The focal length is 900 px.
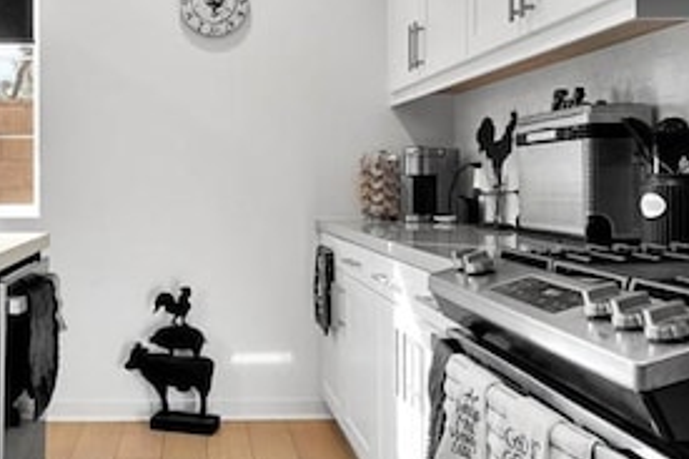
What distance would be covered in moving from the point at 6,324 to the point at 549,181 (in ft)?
5.13

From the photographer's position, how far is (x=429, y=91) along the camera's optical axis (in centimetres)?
362

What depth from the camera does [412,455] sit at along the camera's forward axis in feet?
7.94

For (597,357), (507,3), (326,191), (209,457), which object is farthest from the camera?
(326,191)

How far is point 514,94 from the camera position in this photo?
356cm

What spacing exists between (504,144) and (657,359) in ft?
7.92

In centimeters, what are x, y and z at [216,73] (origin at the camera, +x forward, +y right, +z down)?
(410, -59, -72)

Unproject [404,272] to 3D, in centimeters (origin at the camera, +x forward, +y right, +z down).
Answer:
(250, 16, 11)

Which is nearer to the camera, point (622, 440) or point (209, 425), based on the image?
point (622, 440)

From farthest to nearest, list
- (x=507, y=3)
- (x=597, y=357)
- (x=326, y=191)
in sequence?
1. (x=326, y=191)
2. (x=507, y=3)
3. (x=597, y=357)

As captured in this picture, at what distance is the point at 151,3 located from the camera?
4034 mm

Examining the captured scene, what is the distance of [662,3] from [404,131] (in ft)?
7.55

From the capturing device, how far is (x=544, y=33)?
96.5 inches

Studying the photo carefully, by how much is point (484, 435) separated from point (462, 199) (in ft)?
8.46

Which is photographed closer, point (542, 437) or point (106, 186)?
point (542, 437)

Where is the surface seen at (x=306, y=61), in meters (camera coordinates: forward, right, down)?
(4.16, -0.18, -0.78)

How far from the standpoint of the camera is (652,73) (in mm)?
2567

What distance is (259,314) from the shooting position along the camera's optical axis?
13.6 ft

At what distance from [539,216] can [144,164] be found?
1992 mm

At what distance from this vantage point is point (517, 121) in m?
3.09

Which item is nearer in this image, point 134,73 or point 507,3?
point 507,3

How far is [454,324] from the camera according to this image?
6.34ft

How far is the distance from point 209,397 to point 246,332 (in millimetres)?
344
